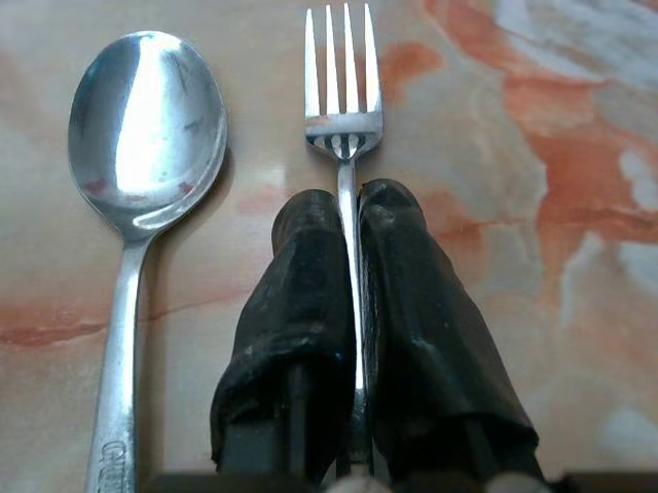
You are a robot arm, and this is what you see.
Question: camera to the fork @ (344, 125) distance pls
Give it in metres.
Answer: Close to 0.116m.

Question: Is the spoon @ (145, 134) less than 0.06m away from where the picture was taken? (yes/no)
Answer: No.

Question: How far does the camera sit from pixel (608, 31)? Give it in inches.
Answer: The camera is 5.8in from pixel (608, 31).

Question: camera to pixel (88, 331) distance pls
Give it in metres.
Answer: I'd say 0.094m.

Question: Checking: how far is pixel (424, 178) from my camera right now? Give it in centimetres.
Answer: Maybe 11.8cm.

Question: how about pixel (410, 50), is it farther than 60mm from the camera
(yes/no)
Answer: Yes.

